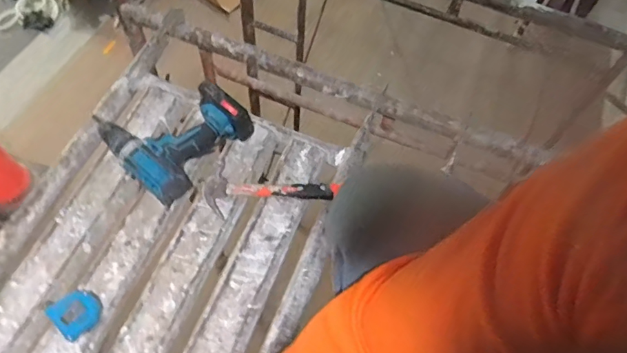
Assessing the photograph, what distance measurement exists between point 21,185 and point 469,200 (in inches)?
102.85

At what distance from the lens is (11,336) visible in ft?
2.226

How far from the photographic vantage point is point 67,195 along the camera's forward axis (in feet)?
2.602

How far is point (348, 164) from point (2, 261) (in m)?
0.582

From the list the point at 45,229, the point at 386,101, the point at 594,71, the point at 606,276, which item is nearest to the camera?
the point at 606,276

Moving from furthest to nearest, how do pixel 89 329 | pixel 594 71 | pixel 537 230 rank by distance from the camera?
pixel 594 71 > pixel 89 329 > pixel 537 230

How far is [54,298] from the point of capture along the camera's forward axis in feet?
2.337

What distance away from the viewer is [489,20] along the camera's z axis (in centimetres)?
112.9

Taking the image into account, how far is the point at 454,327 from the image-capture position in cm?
25.3

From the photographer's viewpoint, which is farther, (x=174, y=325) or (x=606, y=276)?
(x=174, y=325)

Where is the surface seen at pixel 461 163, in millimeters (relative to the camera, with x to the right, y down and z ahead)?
(295, -25, 928)

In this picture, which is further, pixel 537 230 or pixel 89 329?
pixel 89 329

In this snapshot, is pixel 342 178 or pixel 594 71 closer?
pixel 342 178

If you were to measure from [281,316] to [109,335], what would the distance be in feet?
0.846

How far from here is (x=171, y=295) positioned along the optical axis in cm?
71.8

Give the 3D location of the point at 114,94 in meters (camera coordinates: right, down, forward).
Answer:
(-0.374, -0.155, 0.879)

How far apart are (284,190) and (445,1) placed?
2.273 ft

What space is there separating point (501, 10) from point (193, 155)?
0.789m

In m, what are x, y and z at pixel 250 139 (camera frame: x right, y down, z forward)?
(-0.115, -0.067, 0.850)

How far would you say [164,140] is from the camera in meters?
0.791

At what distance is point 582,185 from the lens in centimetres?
19.3

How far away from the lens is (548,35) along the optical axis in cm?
108.4

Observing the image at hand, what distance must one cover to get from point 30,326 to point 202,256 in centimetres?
26.4
